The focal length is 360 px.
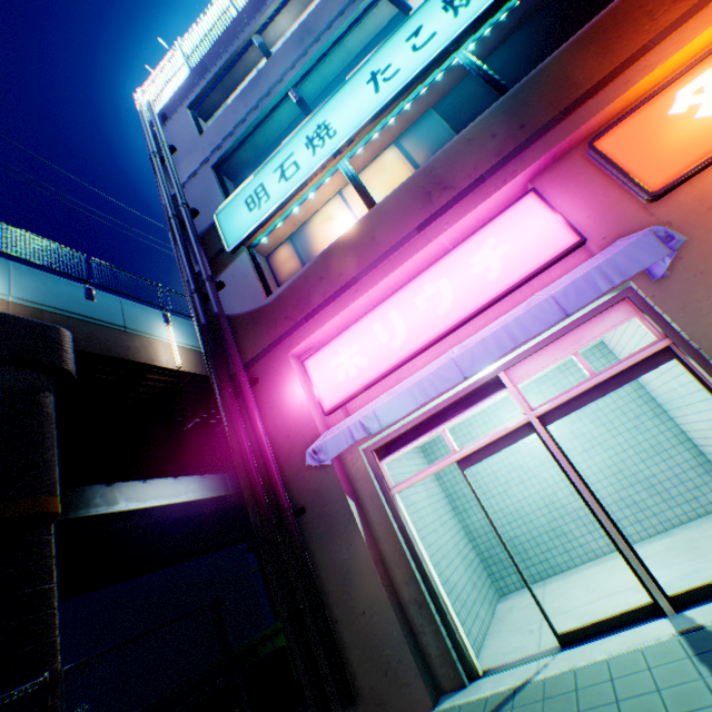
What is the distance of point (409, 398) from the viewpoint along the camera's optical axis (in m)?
4.71

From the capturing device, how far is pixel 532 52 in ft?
20.6

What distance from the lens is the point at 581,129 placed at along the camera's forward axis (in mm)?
5000

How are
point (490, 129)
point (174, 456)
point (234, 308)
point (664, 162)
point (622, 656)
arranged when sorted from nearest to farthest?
point (622, 656) → point (664, 162) → point (490, 129) → point (234, 308) → point (174, 456)

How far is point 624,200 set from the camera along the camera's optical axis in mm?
4766

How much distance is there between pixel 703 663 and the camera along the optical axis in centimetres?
297

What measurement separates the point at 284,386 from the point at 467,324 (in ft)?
11.1

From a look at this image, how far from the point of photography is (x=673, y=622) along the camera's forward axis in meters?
3.68

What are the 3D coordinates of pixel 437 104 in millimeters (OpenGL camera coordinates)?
(1613, 4971, -7023)

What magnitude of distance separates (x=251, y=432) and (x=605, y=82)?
7.69 metres

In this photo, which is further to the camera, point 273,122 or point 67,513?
point 67,513

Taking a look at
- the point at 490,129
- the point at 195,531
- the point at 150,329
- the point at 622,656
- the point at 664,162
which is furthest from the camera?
the point at 195,531

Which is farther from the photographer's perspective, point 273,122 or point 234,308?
point 273,122

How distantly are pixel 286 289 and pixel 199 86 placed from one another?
806 centimetres

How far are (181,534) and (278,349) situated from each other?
30.8 metres

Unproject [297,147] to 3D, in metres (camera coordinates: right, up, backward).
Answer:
(-1.25, 4.45, -7.60)

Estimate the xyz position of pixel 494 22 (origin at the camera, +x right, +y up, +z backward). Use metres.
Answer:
(2.41, 5.79, -6.18)

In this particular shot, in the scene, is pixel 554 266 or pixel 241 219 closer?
pixel 554 266

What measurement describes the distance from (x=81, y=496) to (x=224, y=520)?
20.8 m

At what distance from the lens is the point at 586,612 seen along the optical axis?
15.6 ft

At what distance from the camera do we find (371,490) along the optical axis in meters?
5.59

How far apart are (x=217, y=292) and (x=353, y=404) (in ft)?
12.7

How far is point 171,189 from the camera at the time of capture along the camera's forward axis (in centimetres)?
989
